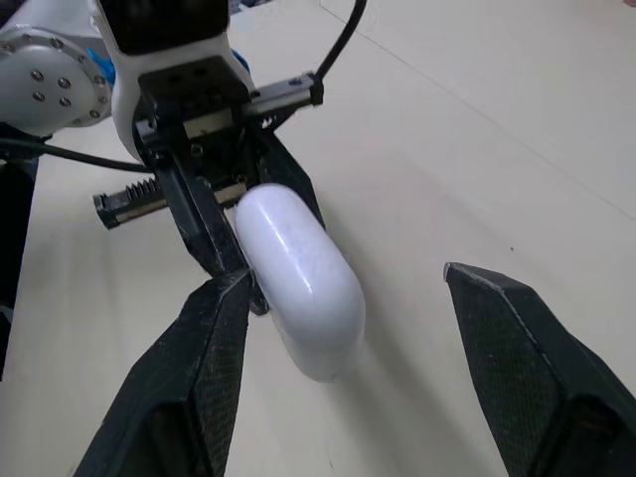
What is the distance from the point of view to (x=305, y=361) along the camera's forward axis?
90 mm

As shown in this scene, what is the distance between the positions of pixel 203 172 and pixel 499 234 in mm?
192

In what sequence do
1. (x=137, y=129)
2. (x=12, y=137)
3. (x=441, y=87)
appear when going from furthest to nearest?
(x=441, y=87) → (x=12, y=137) → (x=137, y=129)

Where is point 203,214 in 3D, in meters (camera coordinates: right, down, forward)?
(-0.040, -0.009, 0.132)

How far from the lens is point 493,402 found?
0.08m

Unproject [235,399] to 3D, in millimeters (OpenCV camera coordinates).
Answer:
(-17, 33, 79)

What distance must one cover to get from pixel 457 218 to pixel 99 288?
0.25m

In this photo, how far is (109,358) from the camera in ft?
0.77

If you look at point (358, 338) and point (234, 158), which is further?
point (234, 158)

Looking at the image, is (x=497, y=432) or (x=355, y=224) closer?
(x=497, y=432)

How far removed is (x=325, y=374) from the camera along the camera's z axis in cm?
9.3

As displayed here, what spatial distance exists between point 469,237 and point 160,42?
205mm

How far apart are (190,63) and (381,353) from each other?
0.541ft

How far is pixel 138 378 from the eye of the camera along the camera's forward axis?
0.06 metres

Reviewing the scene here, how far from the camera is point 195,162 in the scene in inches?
5.76

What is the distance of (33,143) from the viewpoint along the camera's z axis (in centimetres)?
20.7

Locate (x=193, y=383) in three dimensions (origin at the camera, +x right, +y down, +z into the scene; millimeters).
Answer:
(-20, 22, 60)

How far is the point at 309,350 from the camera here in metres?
0.09

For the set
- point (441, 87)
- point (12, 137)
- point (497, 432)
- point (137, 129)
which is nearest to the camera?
point (497, 432)

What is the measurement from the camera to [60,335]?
249mm

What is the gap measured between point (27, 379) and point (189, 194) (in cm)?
18.8

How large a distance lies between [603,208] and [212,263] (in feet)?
0.85

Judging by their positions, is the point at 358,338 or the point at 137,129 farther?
the point at 137,129
